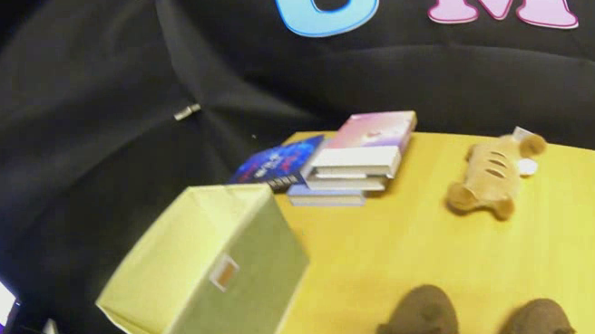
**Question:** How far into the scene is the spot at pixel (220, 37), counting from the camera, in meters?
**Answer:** Around 0.991m

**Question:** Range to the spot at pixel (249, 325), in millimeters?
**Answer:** Around 335mm

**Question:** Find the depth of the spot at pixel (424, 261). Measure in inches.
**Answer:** Around 15.2in

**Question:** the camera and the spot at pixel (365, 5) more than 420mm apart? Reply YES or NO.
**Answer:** YES

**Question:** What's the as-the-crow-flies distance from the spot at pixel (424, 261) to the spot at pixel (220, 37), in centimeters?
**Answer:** Around 106.1cm

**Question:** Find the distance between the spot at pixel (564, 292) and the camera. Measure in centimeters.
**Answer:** Around 22.6cm

